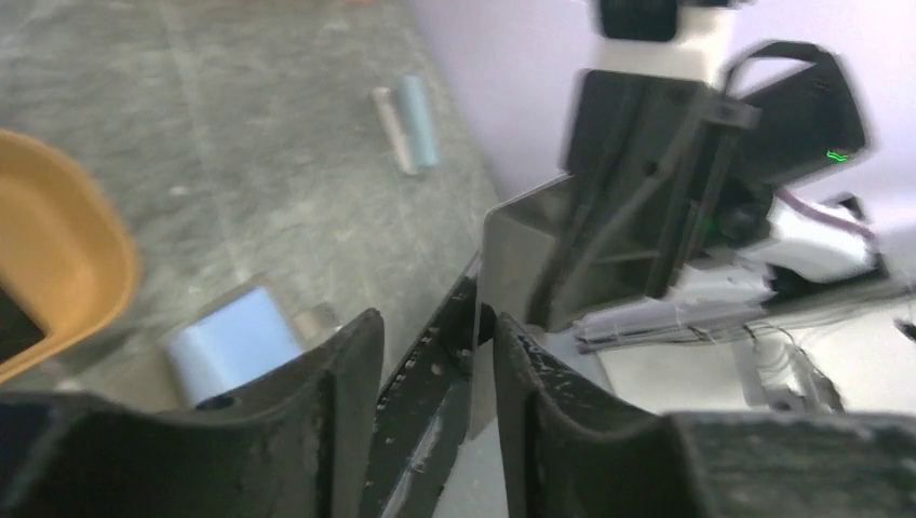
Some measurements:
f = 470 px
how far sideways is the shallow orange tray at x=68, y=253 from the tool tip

20.0 centimeters to the left

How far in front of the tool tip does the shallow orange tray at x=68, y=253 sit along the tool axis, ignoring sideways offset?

7.5 centimeters

